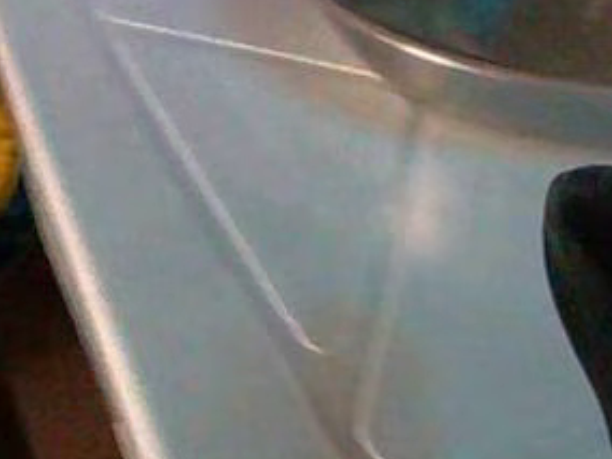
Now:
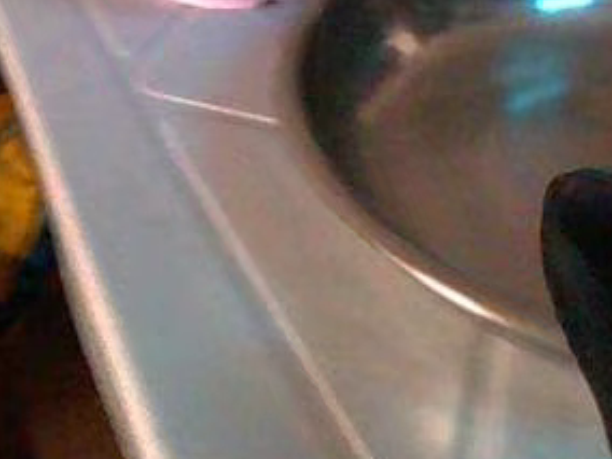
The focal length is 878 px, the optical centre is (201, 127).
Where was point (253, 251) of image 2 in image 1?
[200, 152]
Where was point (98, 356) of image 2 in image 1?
[59, 246]
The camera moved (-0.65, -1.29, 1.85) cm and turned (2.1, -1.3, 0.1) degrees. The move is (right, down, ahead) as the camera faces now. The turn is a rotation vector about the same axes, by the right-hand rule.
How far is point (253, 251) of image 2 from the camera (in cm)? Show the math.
In image 1: (200, 152)
Lens distortion: small
Without the rotation = (200, 152) rotated by (-2.1, 1.3, -0.1) degrees = (220, 184)
Disparity in y = 184 - 251 = -67 px
Pixels from centre = 184 - 127 = 57 px
Depth = (focal length * move down - pixels from centre * move ahead) / disparity = (878 * (-1.29) - 57 * 1.85) / (-67) = (-1132.62 - 105.45) / (-67) = -1238.07 / (-67) = 18.5 cm
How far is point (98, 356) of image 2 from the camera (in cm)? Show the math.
In image 1: (59, 246)
Lens distortion: small
Without the rotation = (59, 246) rotated by (-2.1, 1.3, -0.1) degrees = (79, 279)
Disparity in y = 279 - 356 = -77 px
Pixels from centre = 279 - 127 = 152 px
Depth = (focal length * move down - pixels from centre * move ahead) / disparity = (878 * (-1.29) - 152 * 1.85) / (-77) = (-1132.62 - 281.2) / (-77) = -1413.82 / (-77) = 18.4 cm
